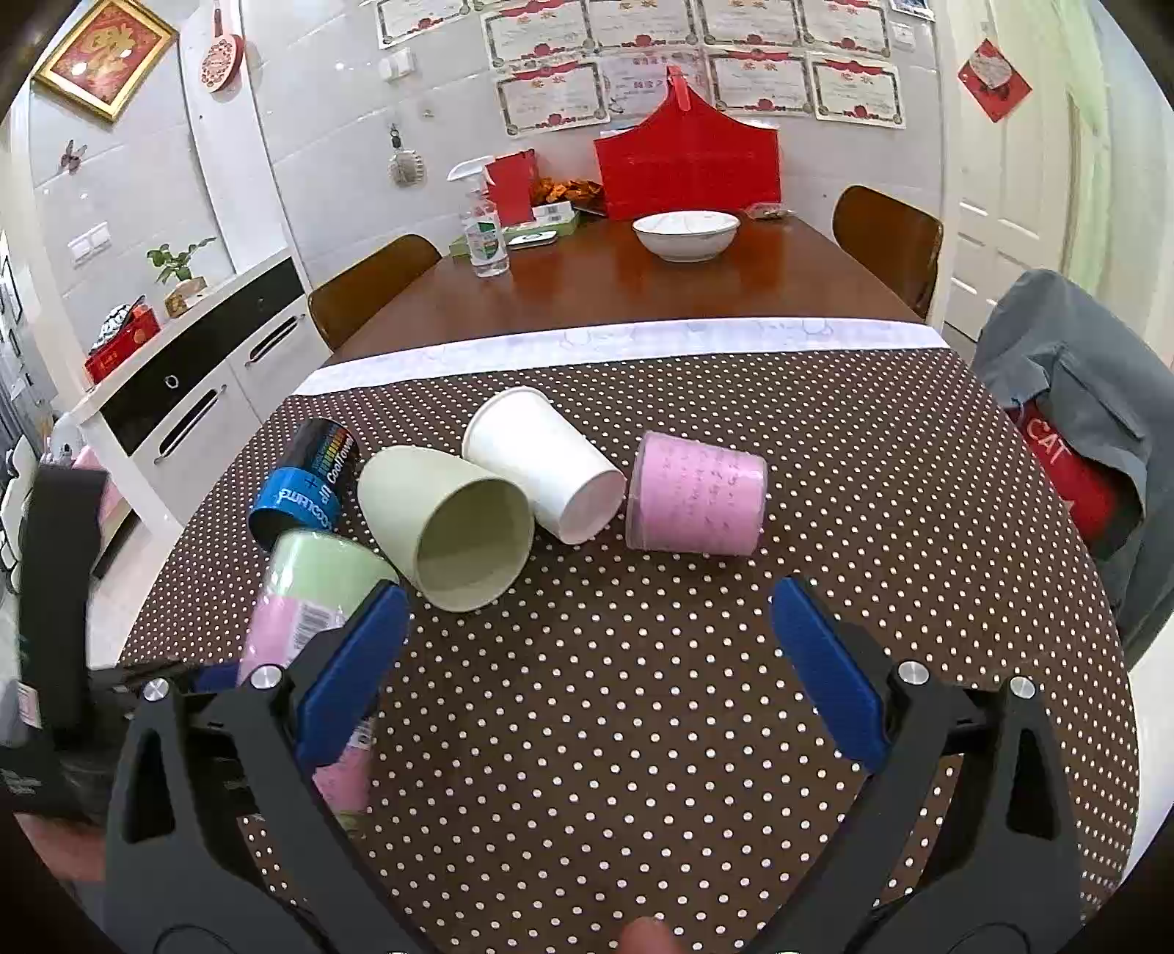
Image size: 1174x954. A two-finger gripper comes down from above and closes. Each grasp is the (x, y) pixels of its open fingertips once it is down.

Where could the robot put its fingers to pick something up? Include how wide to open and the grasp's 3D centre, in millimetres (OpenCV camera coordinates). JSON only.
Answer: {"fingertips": [[624, 495], [779, 517]], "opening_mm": 88, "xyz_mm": [61, 28, 242]}

